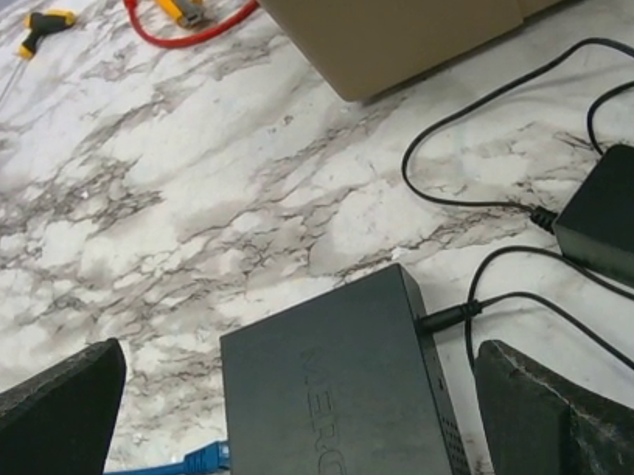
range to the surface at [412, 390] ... 9 in
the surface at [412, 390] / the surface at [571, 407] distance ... 6 in
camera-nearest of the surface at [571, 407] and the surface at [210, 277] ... the surface at [571, 407]
